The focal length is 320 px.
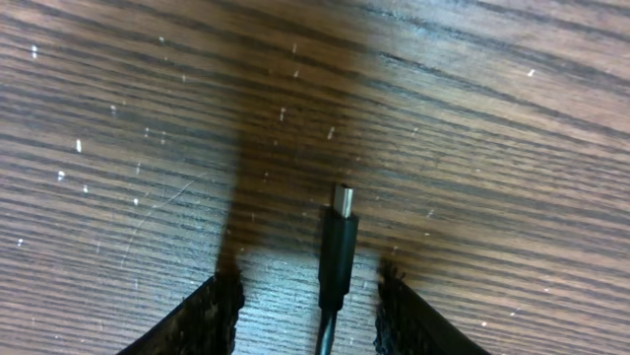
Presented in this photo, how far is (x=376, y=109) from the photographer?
7.9cm

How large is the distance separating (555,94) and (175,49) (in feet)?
0.303

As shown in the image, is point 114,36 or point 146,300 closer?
point 114,36

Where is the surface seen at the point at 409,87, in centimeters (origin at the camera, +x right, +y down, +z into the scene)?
(2.4, -2.2, 7.7)

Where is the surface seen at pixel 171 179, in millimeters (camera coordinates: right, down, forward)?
(-38, 1, 87)

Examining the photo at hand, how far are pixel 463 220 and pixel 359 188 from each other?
31 mm

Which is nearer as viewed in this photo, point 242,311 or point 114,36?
point 114,36

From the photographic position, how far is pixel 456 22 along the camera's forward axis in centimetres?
7.2

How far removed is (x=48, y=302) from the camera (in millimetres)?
102

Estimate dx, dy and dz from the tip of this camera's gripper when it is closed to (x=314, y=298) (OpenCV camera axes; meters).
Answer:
(0.001, 0.003, 0.005)

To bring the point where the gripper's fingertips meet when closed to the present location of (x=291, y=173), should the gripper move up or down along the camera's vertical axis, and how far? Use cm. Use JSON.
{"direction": "up", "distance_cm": 3.6}

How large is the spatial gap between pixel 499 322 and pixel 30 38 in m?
0.153

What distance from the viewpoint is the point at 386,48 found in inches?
2.93

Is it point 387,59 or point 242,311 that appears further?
point 242,311

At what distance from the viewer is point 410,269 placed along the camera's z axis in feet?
0.314

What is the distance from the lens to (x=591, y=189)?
0.283ft

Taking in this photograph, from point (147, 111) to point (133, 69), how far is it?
1.0 cm

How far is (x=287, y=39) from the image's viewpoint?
0.242 feet

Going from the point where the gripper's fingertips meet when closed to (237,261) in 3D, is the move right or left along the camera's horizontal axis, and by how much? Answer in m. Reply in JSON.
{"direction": "left", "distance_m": 0.022}

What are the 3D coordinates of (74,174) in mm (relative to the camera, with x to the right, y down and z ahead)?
(-65, -1, 87)

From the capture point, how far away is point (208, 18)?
0.238 feet

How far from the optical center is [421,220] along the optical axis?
0.090m

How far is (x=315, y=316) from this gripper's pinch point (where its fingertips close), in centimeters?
1.3

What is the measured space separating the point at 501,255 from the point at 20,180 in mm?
139
